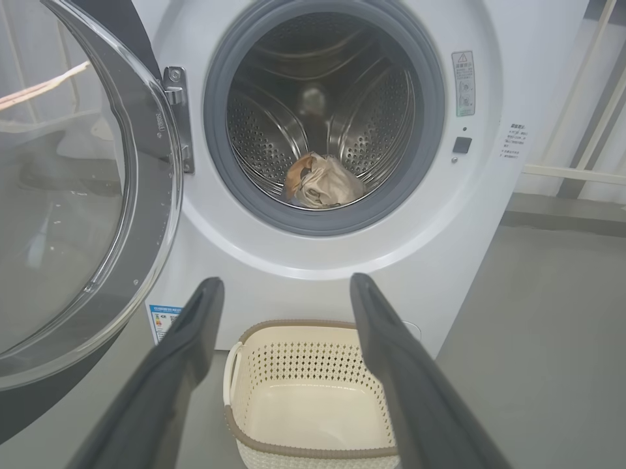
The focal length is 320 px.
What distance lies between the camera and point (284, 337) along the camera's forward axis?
1.837 ft

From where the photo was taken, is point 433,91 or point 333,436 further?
point 333,436

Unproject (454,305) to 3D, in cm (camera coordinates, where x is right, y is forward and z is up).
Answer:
(24.6, 57.5, -12.4)

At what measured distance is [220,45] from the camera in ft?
1.22

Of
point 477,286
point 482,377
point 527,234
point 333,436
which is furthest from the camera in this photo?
point 527,234

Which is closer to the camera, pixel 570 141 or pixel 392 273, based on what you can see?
pixel 392 273

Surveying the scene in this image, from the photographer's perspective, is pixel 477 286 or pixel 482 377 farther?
pixel 477 286

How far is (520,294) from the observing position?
2.965 ft

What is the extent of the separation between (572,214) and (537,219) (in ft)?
0.42

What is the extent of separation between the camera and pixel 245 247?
0.52m

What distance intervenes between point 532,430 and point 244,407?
0.49 m

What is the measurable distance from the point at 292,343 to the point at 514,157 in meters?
0.45

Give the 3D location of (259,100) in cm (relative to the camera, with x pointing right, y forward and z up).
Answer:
(-11.6, 68.3, 29.1)

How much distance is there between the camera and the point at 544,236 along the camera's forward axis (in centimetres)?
123.8

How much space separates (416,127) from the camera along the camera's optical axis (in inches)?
17.56

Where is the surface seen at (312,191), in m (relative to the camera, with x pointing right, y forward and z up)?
(-0.002, 0.556, 0.075)

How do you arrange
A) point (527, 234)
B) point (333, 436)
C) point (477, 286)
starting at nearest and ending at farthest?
point (333, 436) < point (477, 286) < point (527, 234)

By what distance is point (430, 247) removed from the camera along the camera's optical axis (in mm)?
512

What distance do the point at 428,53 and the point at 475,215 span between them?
24.0cm

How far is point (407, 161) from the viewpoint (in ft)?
1.53

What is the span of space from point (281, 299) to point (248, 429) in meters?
0.21

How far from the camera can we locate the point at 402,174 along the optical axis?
1.556 ft

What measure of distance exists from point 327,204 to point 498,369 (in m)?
0.49
